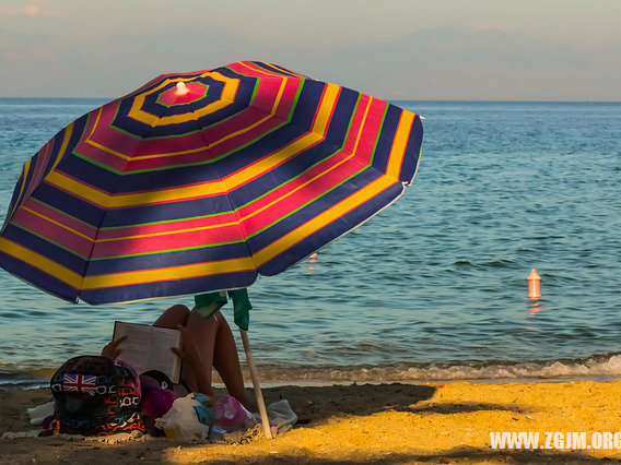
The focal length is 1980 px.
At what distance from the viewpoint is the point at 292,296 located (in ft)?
86.1

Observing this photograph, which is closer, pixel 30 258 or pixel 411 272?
pixel 30 258

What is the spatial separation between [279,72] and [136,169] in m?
1.62

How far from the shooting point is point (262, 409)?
10787 mm

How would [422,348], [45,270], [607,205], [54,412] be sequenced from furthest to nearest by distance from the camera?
[607,205]
[422,348]
[54,412]
[45,270]

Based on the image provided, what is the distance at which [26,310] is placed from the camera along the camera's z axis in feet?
79.1

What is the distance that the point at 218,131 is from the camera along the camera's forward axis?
381 inches

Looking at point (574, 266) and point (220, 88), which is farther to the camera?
point (574, 266)

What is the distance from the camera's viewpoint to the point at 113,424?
10696mm

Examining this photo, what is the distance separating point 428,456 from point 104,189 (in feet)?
7.07

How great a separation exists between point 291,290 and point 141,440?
53.1 ft

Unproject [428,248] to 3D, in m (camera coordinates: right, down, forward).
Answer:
(2.15, 0.29, 36.20)

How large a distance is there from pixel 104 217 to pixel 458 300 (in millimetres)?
16812

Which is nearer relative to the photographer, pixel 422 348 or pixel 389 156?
pixel 389 156

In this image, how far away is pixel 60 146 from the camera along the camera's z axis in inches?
412

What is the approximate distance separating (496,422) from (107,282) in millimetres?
3544

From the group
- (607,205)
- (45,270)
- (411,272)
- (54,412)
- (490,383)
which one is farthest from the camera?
(607,205)

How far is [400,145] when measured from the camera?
32.5 ft

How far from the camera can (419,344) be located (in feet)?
69.5

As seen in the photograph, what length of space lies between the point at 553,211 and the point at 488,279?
19726 millimetres

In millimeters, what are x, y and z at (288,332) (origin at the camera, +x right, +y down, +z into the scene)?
(-250, 1114, 22014)

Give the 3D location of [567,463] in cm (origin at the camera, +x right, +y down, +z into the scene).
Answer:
(130, 116, 996)

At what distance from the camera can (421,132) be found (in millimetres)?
10145
